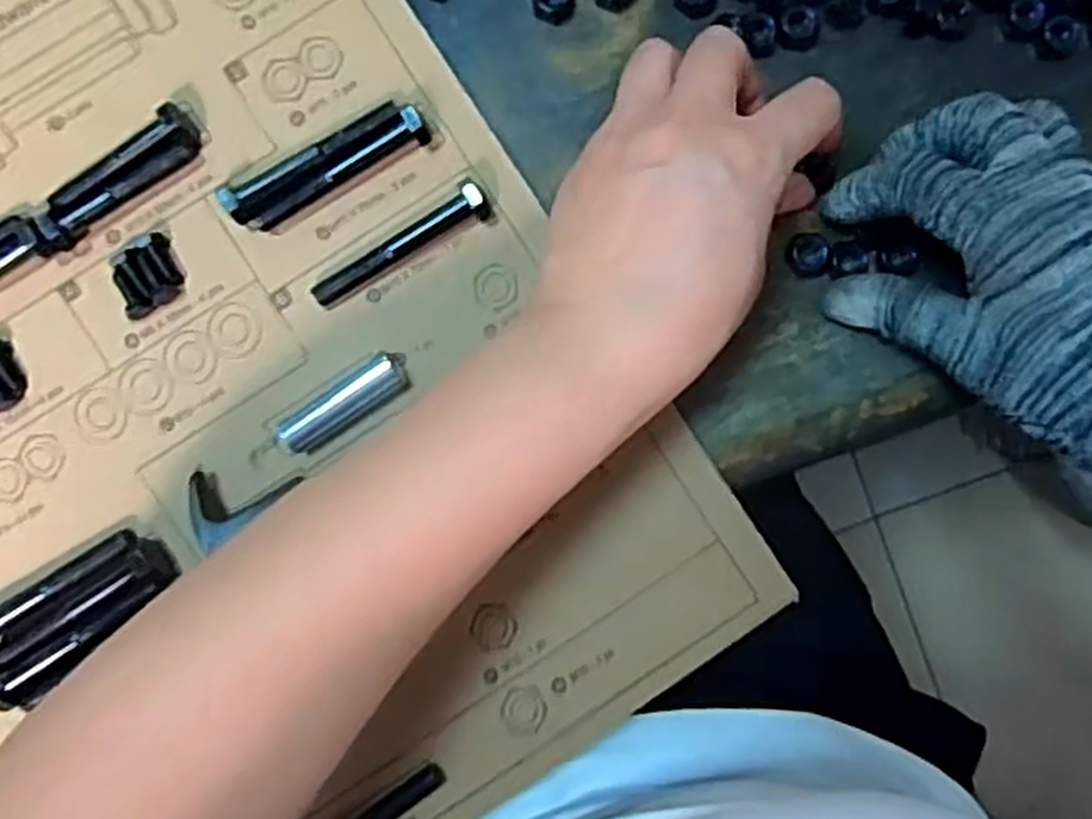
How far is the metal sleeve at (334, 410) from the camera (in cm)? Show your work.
Endpoints: (280, 448), (405, 361)
Physical size ~ 5.9 cm
Size in pixels = sqrt((405 - 280)**2 + (448 - 361)**2) = 152 px
Focal length ~ 920 px
Distance = focal length * physical size / size in pixels = 920 * 5.9 / 152 = 35.7 cm
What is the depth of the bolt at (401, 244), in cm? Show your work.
Endpoints: (319, 305), (487, 194)
Physical size ~ 7.8 cm
Size in pixels = sqrt((487 - 319)**2 + (305 - 194)**2) = 201 px
Distance = focal length * physical size / size in pixels = 920 * 7.8 / 201 = 35.7 cm
